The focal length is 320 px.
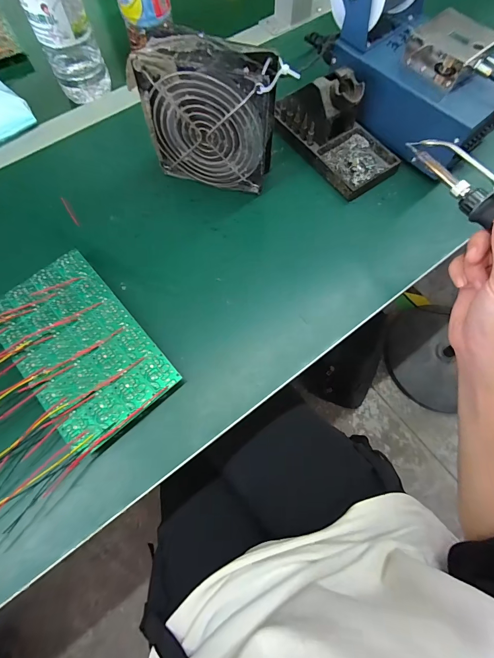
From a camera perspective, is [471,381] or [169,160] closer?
[471,381]

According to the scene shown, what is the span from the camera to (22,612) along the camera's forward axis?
2.665 feet

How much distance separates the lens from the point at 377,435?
0.981 m

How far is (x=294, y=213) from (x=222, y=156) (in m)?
0.103

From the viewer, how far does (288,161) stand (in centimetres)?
37.5

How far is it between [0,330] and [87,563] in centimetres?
91.0

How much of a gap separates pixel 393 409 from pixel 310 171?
34.51 inches

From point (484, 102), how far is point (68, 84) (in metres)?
0.478

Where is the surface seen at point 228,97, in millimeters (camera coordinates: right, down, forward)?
(-15, -195, 266)

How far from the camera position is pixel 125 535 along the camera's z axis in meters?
0.890

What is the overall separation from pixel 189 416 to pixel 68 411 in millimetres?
193

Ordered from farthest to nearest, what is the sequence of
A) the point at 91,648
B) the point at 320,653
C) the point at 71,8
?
the point at 91,648, the point at 71,8, the point at 320,653

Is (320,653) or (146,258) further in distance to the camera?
(146,258)

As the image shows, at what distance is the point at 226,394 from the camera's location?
0.451 meters

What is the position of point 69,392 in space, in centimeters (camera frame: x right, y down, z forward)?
(-15.1, 5.4, 26.8)

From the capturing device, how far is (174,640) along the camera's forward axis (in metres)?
0.315

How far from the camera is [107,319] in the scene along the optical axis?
0.954 ft

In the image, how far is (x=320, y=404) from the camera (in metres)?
1.032

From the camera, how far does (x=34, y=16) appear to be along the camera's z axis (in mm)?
335

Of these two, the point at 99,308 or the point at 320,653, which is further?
the point at 99,308

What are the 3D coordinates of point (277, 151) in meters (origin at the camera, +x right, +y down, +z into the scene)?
(0.036, -0.213, 0.378)

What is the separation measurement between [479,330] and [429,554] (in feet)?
0.811

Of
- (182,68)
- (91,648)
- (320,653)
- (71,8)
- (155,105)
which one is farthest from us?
(91,648)
